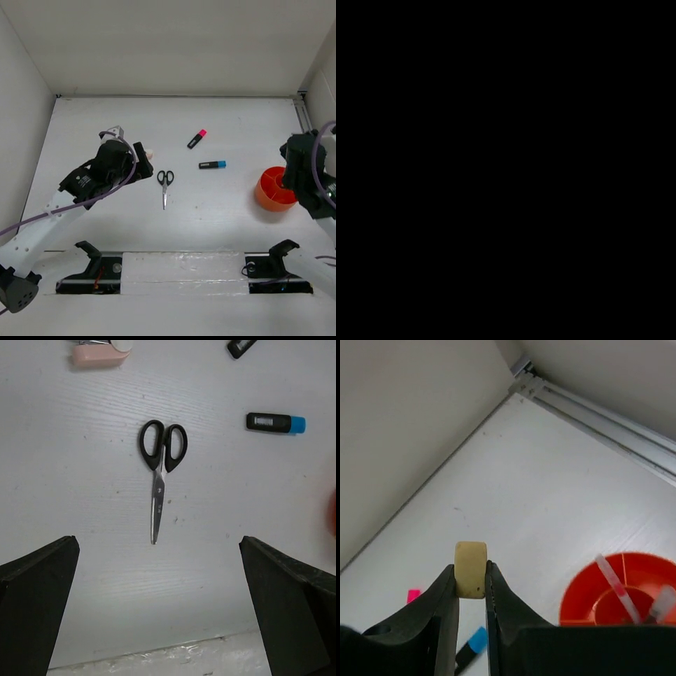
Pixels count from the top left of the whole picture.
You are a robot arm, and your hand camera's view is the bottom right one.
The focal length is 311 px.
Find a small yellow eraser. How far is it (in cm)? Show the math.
Location: (471, 569)
Endpoints: (471, 541), (471, 598)
Apparent size = 598 - 541 = 57 px
Actual size ~ 2.3 cm
Depth = focal length * actual size / apparent size = 311 * 2.3 / 57 = 12.5 cm
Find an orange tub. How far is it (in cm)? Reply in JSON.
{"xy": [576, 598], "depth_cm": 35.7}
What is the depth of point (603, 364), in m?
0.479
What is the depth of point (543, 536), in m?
0.502
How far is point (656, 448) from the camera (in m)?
0.478
